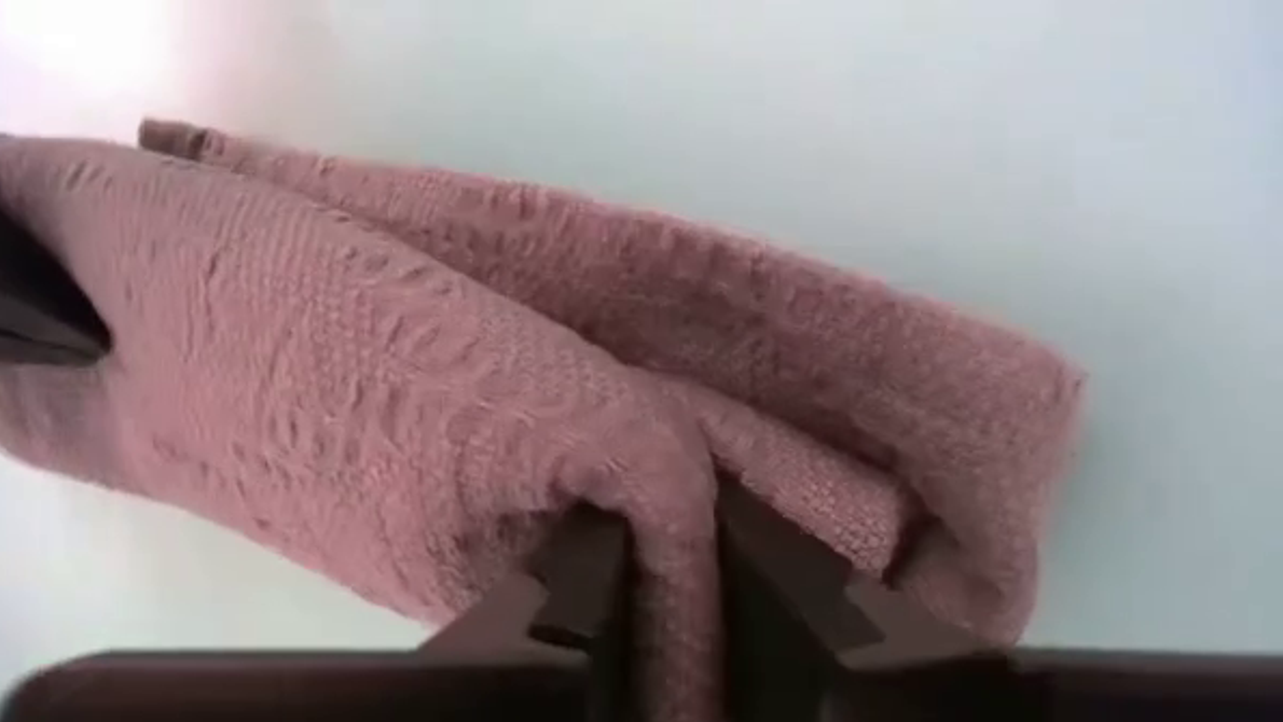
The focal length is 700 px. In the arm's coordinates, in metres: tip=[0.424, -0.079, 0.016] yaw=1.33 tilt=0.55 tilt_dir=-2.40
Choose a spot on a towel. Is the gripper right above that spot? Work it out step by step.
Towel: pixel (436, 352)
Going straight down, the gripper lands at: (713, 480)
Error right in the image ≈ -0.030 m
Error up in the image ≈ 0.025 m
Image right, in the arm's axes = (cos(yaw), sin(yaw)) = (cos(1.33), sin(1.33)) = (0.238, 0.971)
Image up, in the arm's axes = (-sin(yaw), cos(yaw)) = (-0.971, 0.238)
Move = error right * image right + error up * image up = -0.030 * (0.238, 0.971) + 0.025 * (-0.971, 0.238) = (-0.031, -0.023) m
New position = tip + move = (0.424, -0.079) + (-0.031, -0.023) = (0.393, -0.102) m
Length of the move = sqrt((-0.031)^2 + (-0.023)^2) = 0.039 m
Lined up (within 0.02 m)? 0.039 >= 0.02, so no
